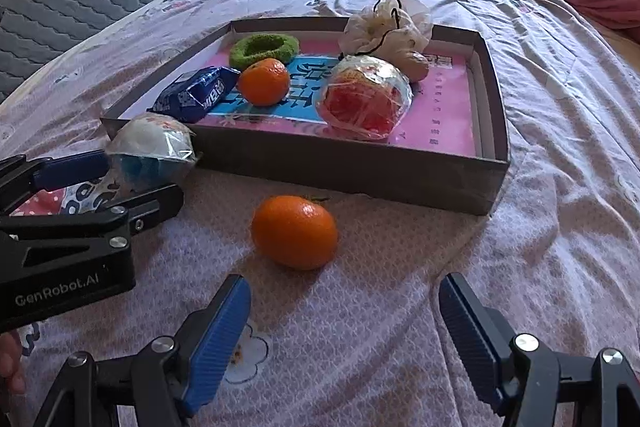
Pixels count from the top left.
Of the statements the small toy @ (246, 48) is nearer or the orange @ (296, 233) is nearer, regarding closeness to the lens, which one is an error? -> The small toy is nearer.
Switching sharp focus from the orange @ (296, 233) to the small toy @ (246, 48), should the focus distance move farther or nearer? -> Farther.
